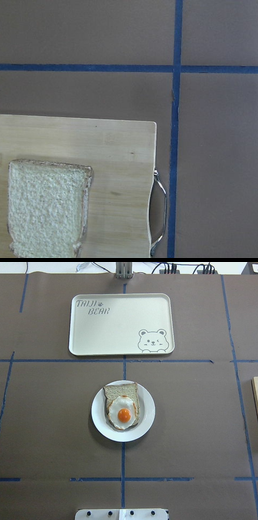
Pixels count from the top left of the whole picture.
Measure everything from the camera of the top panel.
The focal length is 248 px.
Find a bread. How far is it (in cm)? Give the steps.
Pixel: (48, 206)
Opposite edges: (7, 207), (87, 212)
Size in the image = √((87 − 7)² + (212 − 207)²) = 80 px
Real size ≈ 10.9 cm
Depth = focal length × real size / size in the image = 248 × 10.9 / 80 = 33.8 cm
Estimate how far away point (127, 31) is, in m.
0.355
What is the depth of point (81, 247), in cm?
34.0
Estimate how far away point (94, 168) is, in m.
0.340
